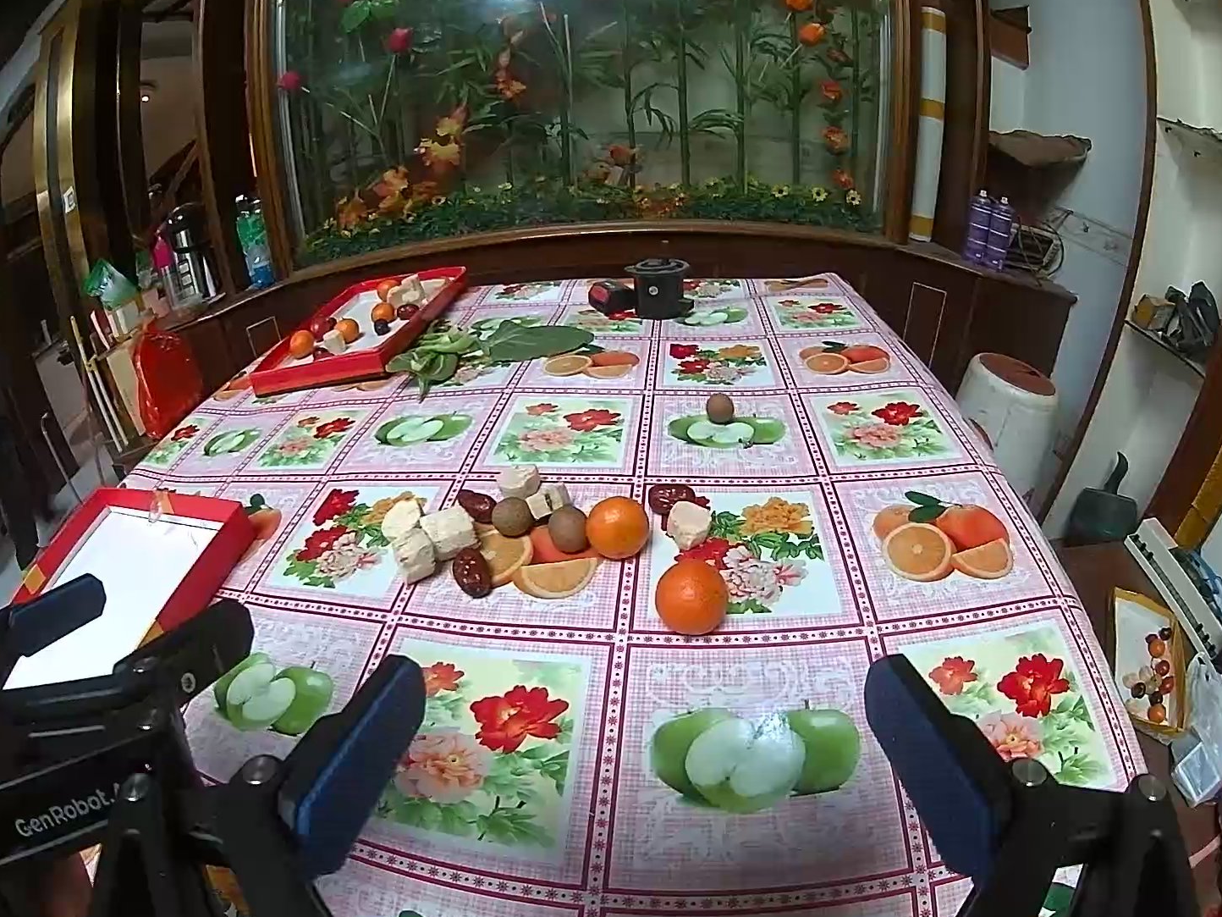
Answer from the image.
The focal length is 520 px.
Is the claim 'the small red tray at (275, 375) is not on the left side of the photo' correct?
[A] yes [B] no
[B]
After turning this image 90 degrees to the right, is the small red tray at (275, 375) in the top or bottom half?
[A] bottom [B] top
[B]
